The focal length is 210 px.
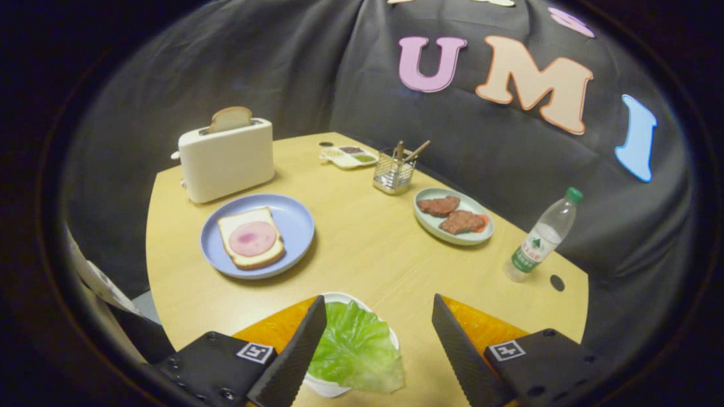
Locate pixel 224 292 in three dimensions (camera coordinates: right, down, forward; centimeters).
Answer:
(-21.5, 14.6, 25.0)

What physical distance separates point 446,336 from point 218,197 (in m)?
0.499

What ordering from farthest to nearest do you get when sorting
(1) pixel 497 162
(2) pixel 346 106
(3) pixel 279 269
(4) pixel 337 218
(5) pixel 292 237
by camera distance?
(2) pixel 346 106 > (1) pixel 497 162 > (4) pixel 337 218 > (5) pixel 292 237 > (3) pixel 279 269

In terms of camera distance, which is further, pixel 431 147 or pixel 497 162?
pixel 431 147

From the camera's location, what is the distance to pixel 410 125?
0.773 metres

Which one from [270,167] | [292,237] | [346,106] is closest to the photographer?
[292,237]

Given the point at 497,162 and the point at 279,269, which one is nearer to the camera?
the point at 279,269

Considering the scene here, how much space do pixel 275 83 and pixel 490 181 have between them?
38.43 inches

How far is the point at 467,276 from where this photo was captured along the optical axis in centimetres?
33.0

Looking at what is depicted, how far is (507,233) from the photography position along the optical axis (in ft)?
1.484

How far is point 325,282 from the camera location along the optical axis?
303 mm

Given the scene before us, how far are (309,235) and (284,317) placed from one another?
25.5cm

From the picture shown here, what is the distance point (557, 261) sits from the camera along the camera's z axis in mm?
358

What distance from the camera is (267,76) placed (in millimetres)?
706

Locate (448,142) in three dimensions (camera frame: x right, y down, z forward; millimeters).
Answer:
(296, -249, 682)

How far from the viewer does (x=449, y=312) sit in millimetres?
102

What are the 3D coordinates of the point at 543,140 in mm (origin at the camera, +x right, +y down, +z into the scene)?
(508, -224, 426)

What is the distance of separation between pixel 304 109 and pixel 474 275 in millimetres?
1015

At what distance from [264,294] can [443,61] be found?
2.893 feet

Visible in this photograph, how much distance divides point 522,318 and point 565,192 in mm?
454

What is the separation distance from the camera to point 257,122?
17.92 inches

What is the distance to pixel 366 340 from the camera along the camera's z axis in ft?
0.690

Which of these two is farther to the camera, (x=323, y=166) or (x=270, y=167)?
(x=323, y=166)
